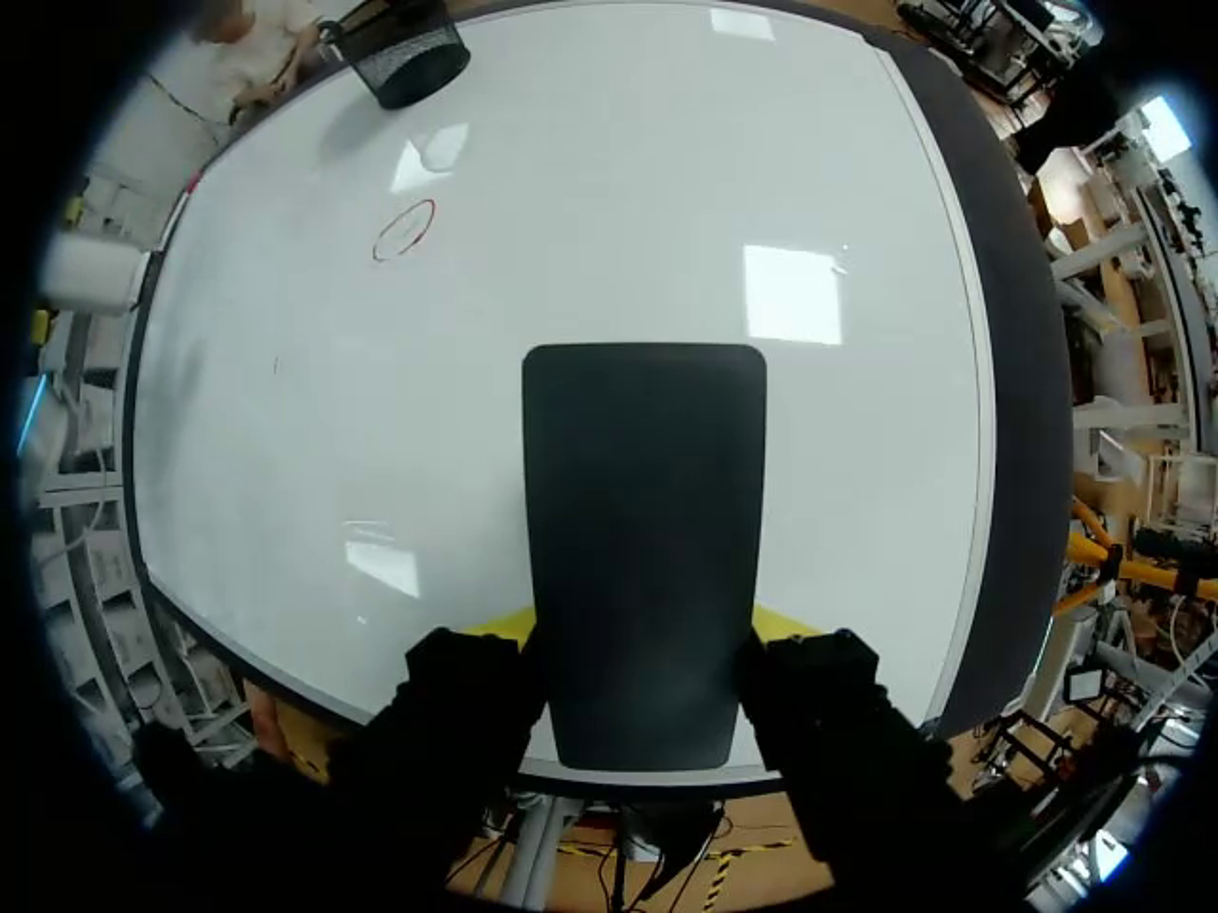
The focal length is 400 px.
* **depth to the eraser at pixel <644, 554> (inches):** 3.1
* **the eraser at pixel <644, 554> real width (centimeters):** 4.7
